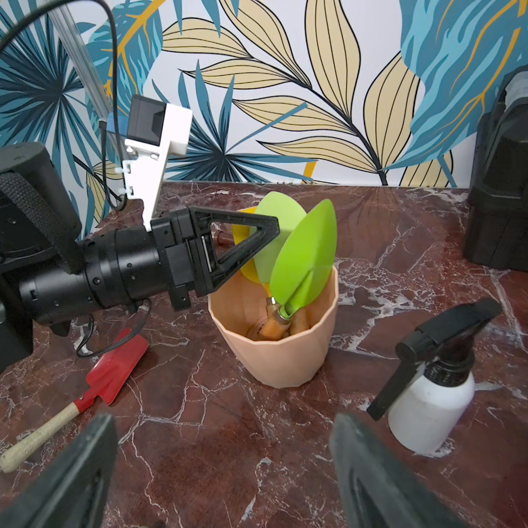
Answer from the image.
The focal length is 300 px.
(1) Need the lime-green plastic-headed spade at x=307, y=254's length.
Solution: 4.4 inches.
